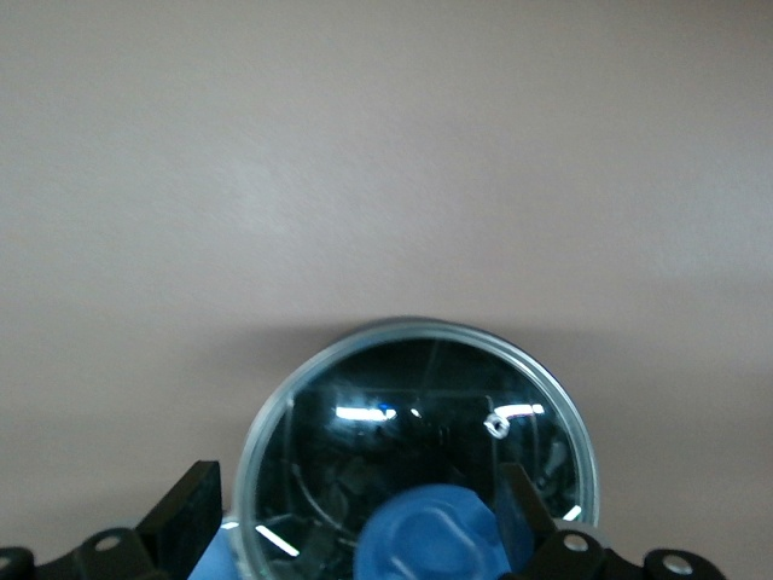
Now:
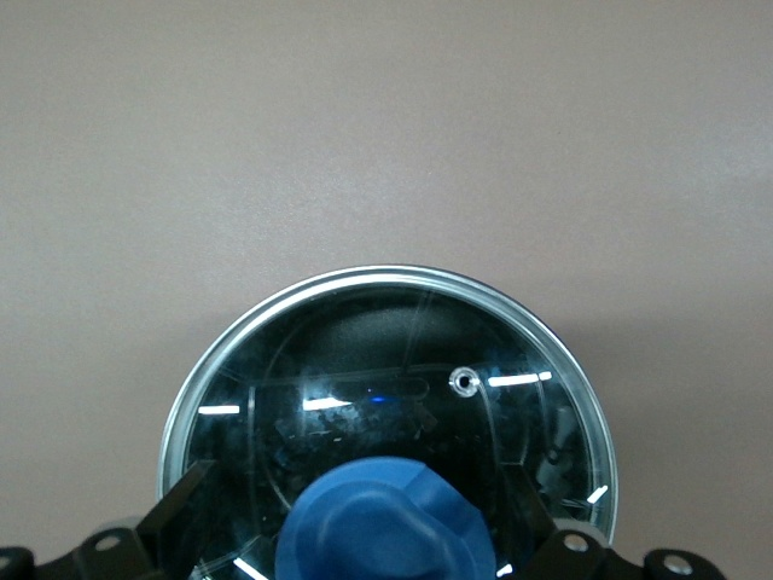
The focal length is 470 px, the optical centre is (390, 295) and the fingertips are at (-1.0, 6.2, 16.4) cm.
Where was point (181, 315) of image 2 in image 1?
[236, 323]
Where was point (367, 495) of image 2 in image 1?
[424, 510]
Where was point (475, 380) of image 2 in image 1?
[504, 424]
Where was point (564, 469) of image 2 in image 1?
[549, 493]
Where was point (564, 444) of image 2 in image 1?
[553, 473]
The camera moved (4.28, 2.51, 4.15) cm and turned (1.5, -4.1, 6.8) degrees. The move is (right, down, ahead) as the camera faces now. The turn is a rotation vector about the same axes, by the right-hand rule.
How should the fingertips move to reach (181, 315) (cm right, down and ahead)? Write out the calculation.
Same point in image 1: (236, 323)
Lens distortion: small
Without the rotation = (236, 323) rotated by (-1.5, 4.1, -6.8) degrees = (277, 350)
Parallax in x = 277 − 181 = 96 px
Pixels from centre = 277 − 390 = -113 px
Depth = (focal length × move right − pixels from centre × move ahead) ÷ parallax = (470 × 4.28 − (-113) × 4.15) ÷ 96 = (2011.6 − (-468.95)) ÷ 96 = 2480.55 ÷ 96 = 25.8 cm
Right of the camera = (x − centre x) × depth ÷ focal length = (181 − 390) × 25.8 ÷ 470 = -11.5 cm
Down from the camera = (y − centre y) × depth ÷ focal length = (315 − 295) × 25.8 ÷ 470 = 1.1 cm
From the fingertips = (right, down, depth) − fingertips = (-11.5, 1.1, 25.8) − (-1.0, 6.2, 16.4) = (-10.5, -5.1, 9.4) cm
Is that point where the fingertips would close? no
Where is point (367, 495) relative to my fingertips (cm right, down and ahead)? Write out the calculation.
Same point in image 1: (424, 510)
Lens distortion: small
Without the rotation = (424, 510) rotated by (-1.5, 4.1, -6.8) degrees = (485, 520)
Parallax in x = 485 − 367 = 118 px
Pixels from centre = 485 − 390 = 95 px
Depth = (focal length × move right − pixels from centre × move ahead) ÷ parallax = (470 × 4.28 − 95 × 4.15) ÷ 118 = (2011.6 − 394.25) ÷ 118 = 1617.35 ÷ 118 = 13.7 cm
Right of the camera = (x − centre x) × depth ÷ focal length = (367 − 390) × 13.7 ÷ 470 = -0.7 cm
Down from the camera = (y − centre y) × depth ÷ focal length = (495 − 295) × 13.7 ÷ 470 = 5.8 cm
From the fingertips = (right, down, depth) − fingertips = (-0.7, 5.8, 13.7) − (-1.0, 6.2, 16.4) = (0.3, -0.4, -2.7) cm
Is that point where the fingertips would close? maybe
